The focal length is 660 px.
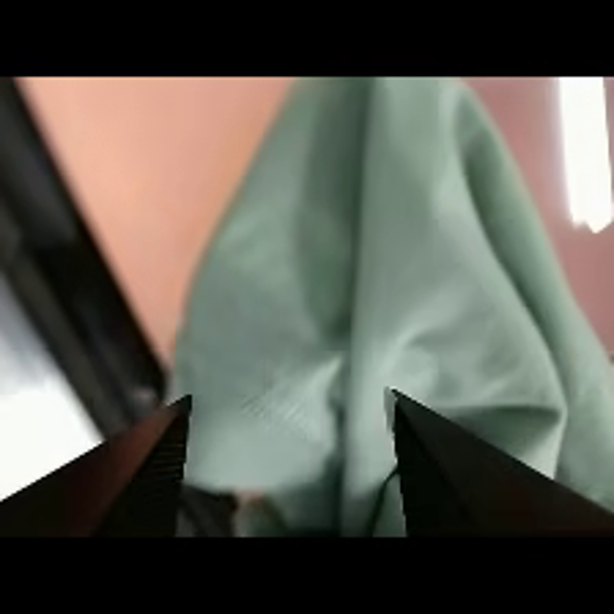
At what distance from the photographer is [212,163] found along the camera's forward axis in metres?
0.202

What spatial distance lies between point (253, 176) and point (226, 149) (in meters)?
0.012

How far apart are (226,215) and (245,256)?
0.015m

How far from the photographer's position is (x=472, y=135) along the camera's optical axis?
24.3 centimetres

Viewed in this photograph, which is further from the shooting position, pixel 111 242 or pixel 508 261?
pixel 508 261

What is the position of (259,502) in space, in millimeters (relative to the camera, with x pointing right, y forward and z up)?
(-10, 247, -70)

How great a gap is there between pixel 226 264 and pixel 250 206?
20mm

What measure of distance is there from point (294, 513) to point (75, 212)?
0.465 feet

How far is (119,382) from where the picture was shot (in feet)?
0.681

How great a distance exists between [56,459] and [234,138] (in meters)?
0.114

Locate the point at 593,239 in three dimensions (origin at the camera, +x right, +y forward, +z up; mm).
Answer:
(138, 296, 35)

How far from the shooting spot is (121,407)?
21.0 centimetres

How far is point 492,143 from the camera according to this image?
0.247m

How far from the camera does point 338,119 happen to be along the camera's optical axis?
8.50 inches

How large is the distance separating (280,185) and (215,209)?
0.023 meters

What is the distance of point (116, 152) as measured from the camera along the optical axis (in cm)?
18.8

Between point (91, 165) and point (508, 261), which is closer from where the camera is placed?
point (91, 165)

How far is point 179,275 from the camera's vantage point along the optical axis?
20.7 cm

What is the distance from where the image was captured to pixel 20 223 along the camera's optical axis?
7.16 inches

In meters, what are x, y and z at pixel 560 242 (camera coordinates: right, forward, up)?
(0.119, 0.286, 0.033)

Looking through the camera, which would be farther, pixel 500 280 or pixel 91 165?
pixel 500 280
